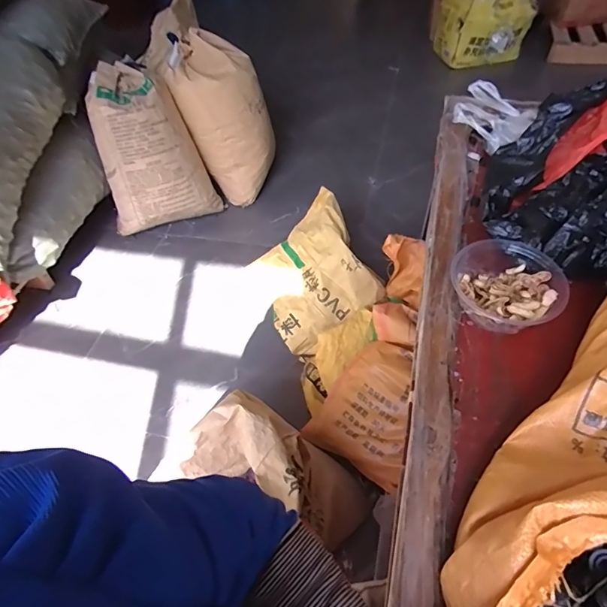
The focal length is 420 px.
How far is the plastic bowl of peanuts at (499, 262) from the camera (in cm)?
55.3
